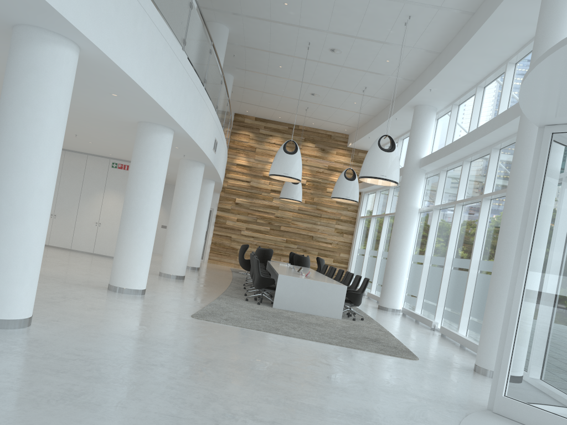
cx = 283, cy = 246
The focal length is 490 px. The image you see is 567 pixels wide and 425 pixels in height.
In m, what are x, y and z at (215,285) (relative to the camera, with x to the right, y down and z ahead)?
(-1.79, 1.03, 12.98)

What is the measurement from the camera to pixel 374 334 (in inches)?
363

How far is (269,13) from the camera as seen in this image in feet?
38.1

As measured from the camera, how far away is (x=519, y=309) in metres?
5.21

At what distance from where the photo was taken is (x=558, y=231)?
5030mm

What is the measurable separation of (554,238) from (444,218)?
829 cm

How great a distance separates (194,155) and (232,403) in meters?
8.66

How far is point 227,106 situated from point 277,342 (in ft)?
29.1

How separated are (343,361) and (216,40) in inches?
375

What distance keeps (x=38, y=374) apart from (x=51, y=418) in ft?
2.87

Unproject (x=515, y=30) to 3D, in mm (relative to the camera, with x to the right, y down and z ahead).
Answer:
(4391, -4092, 9283)

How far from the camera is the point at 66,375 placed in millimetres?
4019

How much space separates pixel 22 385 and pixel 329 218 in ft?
61.4

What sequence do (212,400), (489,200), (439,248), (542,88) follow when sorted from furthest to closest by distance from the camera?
(439,248), (489,200), (542,88), (212,400)

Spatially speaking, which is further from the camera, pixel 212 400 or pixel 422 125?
pixel 422 125

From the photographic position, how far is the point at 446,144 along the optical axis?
1367 cm

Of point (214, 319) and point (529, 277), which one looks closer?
point (529, 277)

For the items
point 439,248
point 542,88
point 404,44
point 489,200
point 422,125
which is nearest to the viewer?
point 542,88

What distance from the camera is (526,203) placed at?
17.5ft

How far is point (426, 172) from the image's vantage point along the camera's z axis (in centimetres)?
1487

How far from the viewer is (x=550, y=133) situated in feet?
17.0

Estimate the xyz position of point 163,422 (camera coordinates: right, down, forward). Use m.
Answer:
(-0.84, 1.23, 3.43)

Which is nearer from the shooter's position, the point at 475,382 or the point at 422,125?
the point at 475,382
